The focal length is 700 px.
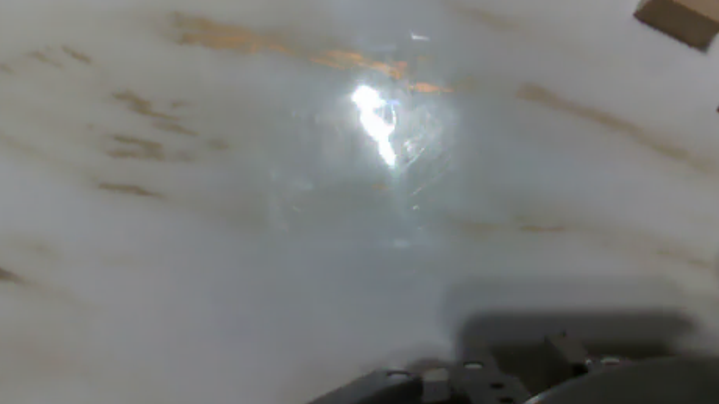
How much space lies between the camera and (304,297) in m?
0.30

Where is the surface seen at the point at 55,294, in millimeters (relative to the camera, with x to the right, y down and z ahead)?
(-130, 39, 311)

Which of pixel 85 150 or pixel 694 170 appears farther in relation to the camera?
pixel 85 150

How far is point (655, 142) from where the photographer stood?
290mm

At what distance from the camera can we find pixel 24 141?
31.3cm

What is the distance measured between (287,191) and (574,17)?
0.14 meters

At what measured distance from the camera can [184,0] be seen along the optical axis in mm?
308

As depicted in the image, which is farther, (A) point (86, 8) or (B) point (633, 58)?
(A) point (86, 8)

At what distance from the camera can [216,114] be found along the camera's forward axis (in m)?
0.31

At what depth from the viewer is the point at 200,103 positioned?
1.007 feet

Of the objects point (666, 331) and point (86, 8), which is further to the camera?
point (86, 8)

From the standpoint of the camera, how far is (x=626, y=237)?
290mm

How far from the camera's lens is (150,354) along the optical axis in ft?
1.01

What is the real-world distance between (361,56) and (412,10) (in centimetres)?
3.0

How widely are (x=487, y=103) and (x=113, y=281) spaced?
17.7 centimetres

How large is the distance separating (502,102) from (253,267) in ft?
0.42

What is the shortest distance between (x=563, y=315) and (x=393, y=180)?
0.299 feet

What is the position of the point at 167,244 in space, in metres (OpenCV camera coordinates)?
(-0.082, 0.018, 0.307)

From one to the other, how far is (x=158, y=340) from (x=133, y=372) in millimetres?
17

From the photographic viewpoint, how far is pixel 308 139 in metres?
0.30

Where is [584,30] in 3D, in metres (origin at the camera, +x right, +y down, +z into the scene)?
(0.095, -0.073, 0.293)
